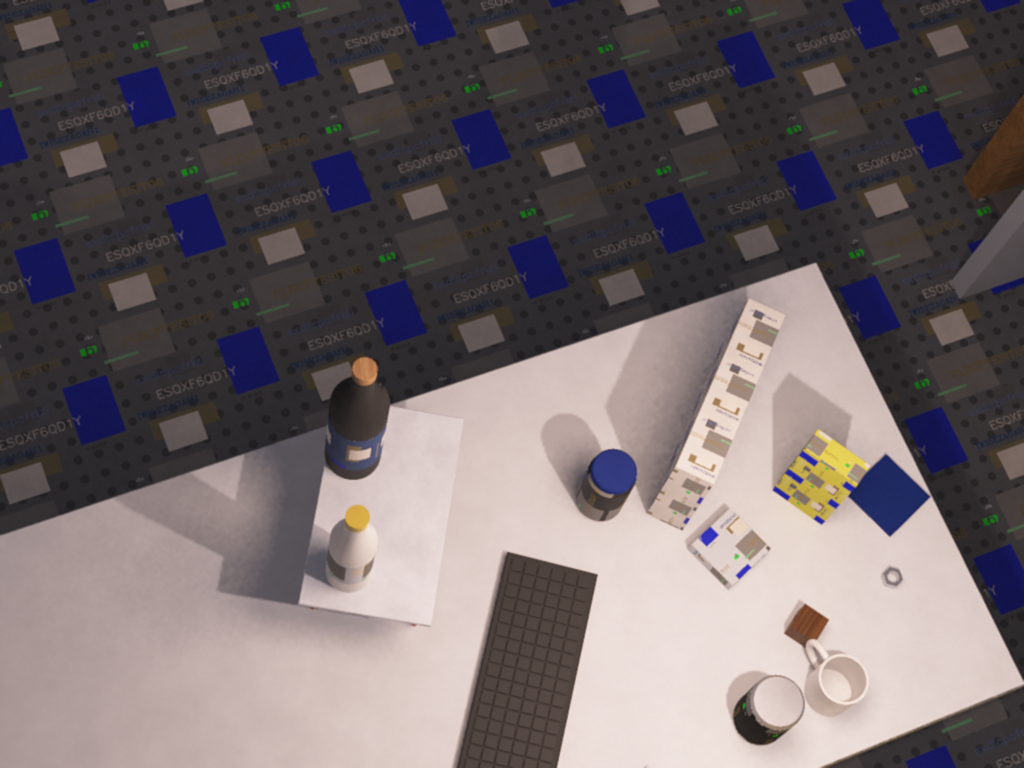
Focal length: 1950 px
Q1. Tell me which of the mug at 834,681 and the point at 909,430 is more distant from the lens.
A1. The point at 909,430 is farther.

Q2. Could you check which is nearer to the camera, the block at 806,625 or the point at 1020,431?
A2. The block at 806,625 is in front.

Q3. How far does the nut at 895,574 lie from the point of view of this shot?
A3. It's roughly 2.77 meters from the lens.

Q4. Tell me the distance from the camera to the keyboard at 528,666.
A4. 2.64 meters.

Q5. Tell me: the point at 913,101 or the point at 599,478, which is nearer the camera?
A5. The point at 599,478 is closer.

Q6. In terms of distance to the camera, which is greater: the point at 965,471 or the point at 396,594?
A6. I think the point at 965,471.

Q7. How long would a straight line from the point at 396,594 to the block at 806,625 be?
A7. Around 0.58 meters.

